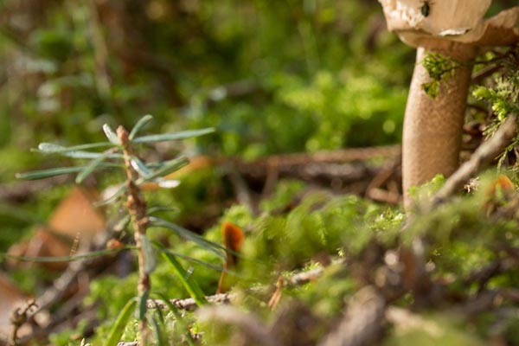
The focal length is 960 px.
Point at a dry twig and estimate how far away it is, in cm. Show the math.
Position in the image: (477, 160)
Edges: (432, 206), (516, 121)
Apparent span = √((516 − 432)² + (206 − 121)²) = 120 px
Physical span ≈ 3.2 cm
Distance from the camera = focal length × physical span ÷ apparent span = 960 × 3.2 ÷ 120 = 25.6 cm
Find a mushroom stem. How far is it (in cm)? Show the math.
Position in the image: (435, 118)
Edges: (407, 207), (454, 42)
Apparent span = √((454 − 407)² + (207 − 42)²) = 172 px
Physical span ≈ 6.0 cm
Distance from the camera = focal length × physical span ÷ apparent span = 960 × 6.0 ÷ 172 = 33.5 cm
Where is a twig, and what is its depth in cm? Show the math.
Position in the image: (136, 220)
Edges: (122, 126), (146, 344)
Apparent span = √((146 − 122)² + (344 − 126)²) = 219 px
Physical span ≈ 6.5 cm
Distance from the camera = focal length × physical span ÷ apparent span = 960 × 6.5 ÷ 219 = 28.5 cm
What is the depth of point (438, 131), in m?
0.338
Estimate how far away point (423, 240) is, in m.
0.244
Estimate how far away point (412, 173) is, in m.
0.345
